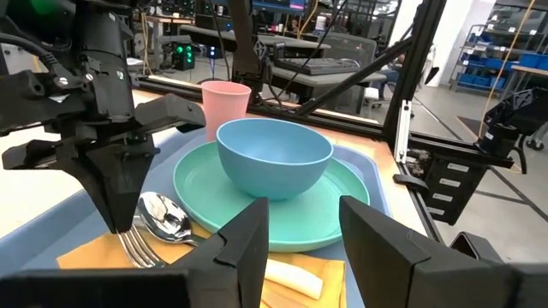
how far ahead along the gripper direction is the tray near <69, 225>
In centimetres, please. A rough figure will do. 14 centimetres
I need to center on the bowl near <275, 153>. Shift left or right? left
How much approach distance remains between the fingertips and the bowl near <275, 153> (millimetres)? 301 millimetres
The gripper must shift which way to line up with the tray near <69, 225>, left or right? left
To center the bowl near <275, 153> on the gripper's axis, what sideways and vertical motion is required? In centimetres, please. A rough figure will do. left by 1 centimetre / down by 8 centimetres
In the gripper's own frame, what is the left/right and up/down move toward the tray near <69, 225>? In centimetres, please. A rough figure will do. left by 22 centimetres and down by 10 centimetres
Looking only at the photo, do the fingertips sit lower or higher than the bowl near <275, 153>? lower
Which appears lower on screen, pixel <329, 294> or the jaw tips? pixel <329, 294>
